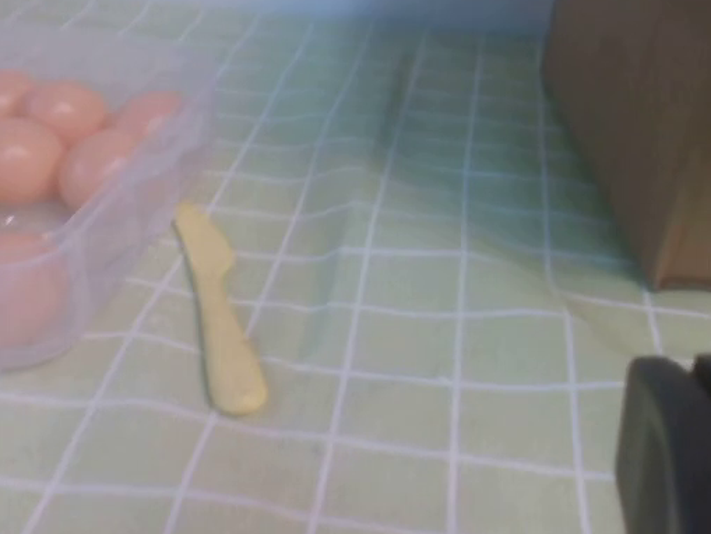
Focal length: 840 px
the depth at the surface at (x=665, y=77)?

39.9 cm.

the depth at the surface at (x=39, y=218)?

43.6 cm.

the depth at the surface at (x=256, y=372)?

34.7 cm.

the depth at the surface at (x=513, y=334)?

37.3 cm.

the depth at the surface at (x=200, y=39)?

67.3 cm.

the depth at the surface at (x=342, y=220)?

44.5 cm.

